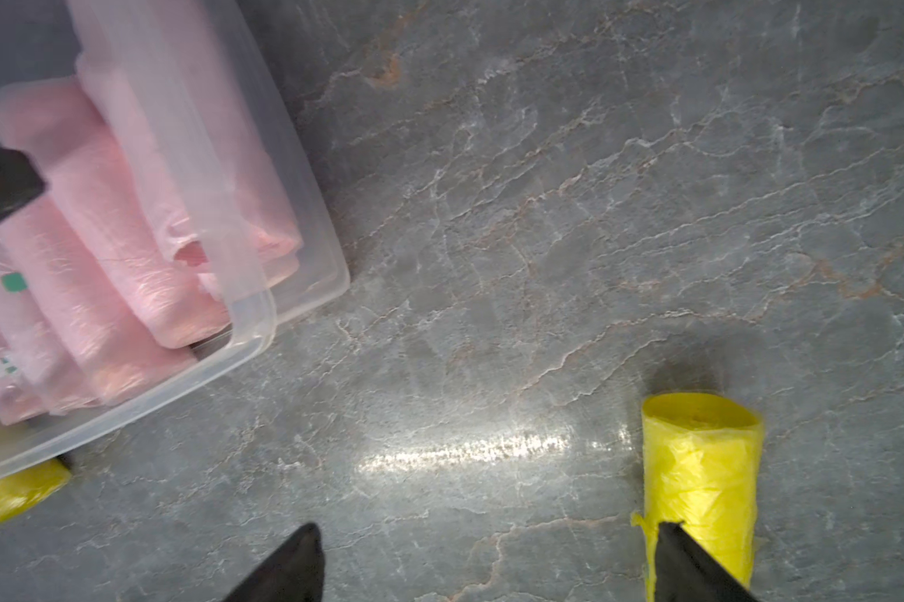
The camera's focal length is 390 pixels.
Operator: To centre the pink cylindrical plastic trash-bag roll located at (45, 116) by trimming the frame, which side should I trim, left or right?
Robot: right
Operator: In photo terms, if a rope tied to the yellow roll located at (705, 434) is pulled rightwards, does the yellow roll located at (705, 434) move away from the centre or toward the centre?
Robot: away from the centre
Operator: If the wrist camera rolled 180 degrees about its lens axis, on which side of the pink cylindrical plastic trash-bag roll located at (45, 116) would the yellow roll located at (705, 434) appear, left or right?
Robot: left
